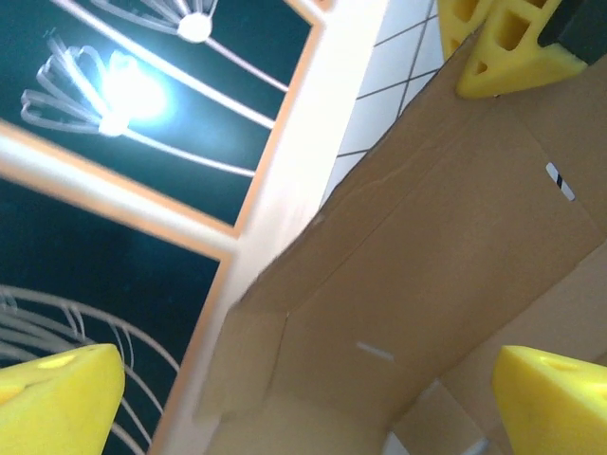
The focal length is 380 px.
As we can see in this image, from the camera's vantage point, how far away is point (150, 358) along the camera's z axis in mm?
404

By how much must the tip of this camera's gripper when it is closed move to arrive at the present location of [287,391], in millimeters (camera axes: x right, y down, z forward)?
(-9, 57, 118)

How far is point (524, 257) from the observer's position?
0.770 feet

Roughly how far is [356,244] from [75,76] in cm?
34.0

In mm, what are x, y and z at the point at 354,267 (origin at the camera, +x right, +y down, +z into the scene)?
(27, 19, 192)

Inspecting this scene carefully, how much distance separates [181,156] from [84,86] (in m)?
0.11

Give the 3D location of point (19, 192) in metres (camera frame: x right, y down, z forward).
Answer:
(-0.255, -0.033, 0.335)

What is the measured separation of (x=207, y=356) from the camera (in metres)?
0.44

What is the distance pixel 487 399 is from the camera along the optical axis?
26.8 cm

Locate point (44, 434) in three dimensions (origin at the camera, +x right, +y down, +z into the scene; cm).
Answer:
(-4.7, 3.8, 6.8)

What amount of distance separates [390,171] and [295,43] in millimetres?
419

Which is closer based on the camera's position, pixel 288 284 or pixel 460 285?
pixel 288 284

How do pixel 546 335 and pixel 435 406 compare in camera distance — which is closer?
pixel 546 335

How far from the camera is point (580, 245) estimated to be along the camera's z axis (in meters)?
0.24

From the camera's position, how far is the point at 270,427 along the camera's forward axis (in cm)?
21.1

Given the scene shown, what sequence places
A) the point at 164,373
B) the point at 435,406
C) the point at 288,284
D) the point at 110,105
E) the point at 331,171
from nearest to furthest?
the point at 288,284 < the point at 435,406 < the point at 110,105 < the point at 164,373 < the point at 331,171

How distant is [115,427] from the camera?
38.5 centimetres

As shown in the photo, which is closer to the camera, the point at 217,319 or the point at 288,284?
the point at 288,284

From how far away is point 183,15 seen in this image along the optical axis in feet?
1.37

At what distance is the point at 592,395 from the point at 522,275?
0.20 meters

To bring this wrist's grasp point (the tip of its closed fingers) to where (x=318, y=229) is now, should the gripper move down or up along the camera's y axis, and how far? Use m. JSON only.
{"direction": "up", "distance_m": 0.034}

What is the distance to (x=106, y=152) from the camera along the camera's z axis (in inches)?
14.80

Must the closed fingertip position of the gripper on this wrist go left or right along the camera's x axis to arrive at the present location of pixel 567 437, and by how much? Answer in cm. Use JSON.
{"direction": "right", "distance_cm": 4.8}

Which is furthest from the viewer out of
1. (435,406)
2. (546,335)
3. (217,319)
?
(217,319)

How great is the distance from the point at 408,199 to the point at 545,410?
115 mm

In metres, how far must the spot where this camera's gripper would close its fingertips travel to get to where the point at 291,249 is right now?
0.07

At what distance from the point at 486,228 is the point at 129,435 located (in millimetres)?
403
